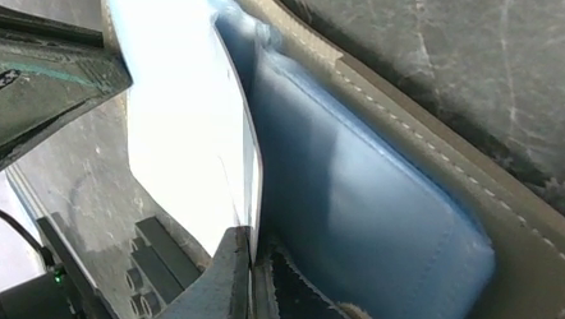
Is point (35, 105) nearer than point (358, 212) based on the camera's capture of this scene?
No

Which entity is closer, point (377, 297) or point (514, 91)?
point (514, 91)

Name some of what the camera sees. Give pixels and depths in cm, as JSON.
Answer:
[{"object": "blue pocket", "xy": [361, 199], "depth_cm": 11.1}]

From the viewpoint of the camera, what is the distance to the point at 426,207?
0.319 feet

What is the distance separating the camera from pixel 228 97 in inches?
5.51

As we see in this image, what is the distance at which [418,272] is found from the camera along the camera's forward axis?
103 millimetres

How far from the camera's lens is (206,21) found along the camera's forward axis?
0.451 feet

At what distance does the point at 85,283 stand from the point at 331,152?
1.307 feet

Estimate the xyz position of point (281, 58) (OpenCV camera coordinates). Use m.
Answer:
(0.000, -0.022, 0.121)

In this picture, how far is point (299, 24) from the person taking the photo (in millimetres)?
114

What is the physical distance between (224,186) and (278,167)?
0.109 feet

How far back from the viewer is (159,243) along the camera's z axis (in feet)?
0.76

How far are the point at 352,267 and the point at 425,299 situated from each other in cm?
2.1

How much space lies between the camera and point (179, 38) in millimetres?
152

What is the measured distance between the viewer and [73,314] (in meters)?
0.46

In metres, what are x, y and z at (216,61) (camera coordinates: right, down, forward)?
(-0.017, -0.025, 0.140)

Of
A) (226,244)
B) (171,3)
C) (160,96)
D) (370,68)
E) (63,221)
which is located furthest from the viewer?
(63,221)

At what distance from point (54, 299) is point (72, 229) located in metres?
0.07
